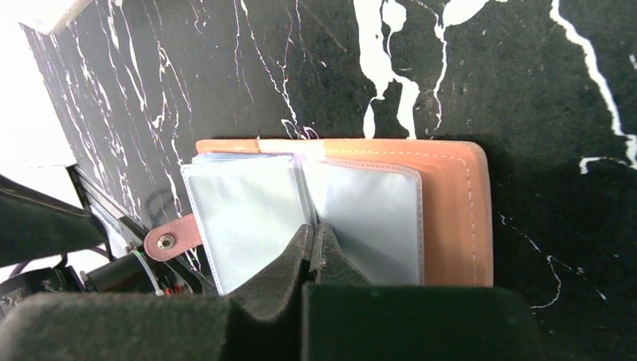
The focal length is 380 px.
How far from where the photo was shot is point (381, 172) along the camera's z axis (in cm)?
11.0

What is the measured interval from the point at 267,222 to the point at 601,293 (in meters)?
0.112

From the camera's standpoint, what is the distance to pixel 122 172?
0.380 meters

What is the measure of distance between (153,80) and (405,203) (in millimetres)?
189

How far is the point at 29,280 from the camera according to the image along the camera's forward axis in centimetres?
33.2

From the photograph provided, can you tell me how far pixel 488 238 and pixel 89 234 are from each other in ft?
0.544

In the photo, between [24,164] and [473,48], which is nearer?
[473,48]

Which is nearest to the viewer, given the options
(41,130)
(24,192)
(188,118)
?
(24,192)

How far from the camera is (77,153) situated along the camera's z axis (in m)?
0.535

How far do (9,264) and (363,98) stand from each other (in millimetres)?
189

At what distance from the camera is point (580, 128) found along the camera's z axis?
0.074 meters

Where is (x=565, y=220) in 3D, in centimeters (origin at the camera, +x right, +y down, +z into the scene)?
(5.7, 0.9, 8.3)

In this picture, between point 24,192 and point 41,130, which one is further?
point 41,130

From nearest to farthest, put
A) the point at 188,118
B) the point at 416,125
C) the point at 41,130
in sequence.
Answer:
the point at 416,125 → the point at 188,118 → the point at 41,130

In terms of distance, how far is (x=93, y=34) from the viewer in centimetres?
28.5

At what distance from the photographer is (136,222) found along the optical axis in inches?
16.81

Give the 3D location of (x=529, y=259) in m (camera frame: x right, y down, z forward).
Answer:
(0.054, 0.020, 0.092)

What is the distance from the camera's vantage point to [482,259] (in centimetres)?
9.4

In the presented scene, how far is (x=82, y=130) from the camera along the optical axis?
0.447m

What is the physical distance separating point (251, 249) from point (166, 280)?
264 mm

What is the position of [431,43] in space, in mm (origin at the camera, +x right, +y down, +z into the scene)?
(28, -34, 92)

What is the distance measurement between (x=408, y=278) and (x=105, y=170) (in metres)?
0.424

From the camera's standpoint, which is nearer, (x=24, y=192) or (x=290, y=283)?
(x=290, y=283)
